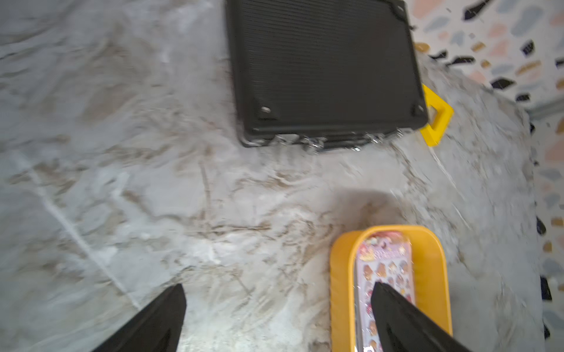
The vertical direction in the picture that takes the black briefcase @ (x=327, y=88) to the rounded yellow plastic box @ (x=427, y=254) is down.
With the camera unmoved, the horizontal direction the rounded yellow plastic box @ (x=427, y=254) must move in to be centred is left.
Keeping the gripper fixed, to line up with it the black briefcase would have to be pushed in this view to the left.
